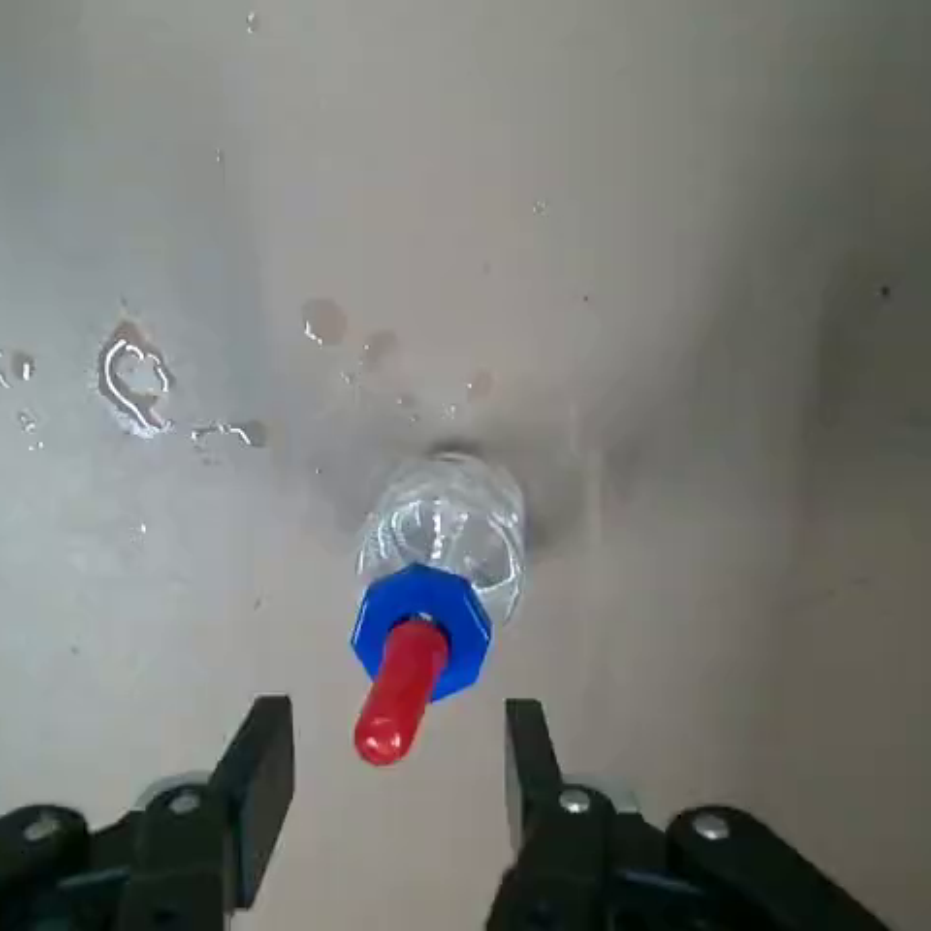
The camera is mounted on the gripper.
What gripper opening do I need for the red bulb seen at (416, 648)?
1.3 cm

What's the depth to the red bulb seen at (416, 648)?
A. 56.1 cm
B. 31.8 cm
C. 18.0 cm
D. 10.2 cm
C.

